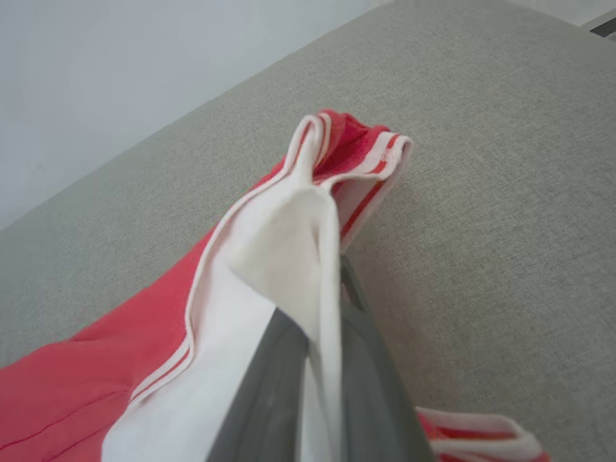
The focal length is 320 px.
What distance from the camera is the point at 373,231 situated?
0.170m

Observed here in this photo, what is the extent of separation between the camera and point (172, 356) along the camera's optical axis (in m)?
0.172

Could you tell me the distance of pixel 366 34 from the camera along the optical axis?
0.308 m

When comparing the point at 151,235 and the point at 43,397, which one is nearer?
the point at 43,397

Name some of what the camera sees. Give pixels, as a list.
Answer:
- white cloth (283, 256)

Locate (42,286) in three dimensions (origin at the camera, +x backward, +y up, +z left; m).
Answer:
(-0.265, -0.045, 0.216)

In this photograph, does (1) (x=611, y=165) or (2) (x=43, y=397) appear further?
(2) (x=43, y=397)

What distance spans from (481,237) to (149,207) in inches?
9.57

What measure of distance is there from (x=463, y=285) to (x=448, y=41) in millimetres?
215

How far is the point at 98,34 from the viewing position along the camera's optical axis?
17.02 inches

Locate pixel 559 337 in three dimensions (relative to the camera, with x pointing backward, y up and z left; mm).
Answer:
(-109, -41, -97)

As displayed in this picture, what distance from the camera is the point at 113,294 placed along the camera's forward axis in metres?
0.223

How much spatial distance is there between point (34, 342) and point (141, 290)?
0.097 metres

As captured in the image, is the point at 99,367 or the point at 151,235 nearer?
the point at 99,367

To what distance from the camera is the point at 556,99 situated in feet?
0.573

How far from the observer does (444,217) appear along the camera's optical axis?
0.158m

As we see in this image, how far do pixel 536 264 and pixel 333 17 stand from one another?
0.470 m

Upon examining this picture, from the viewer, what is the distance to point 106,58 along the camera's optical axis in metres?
0.452
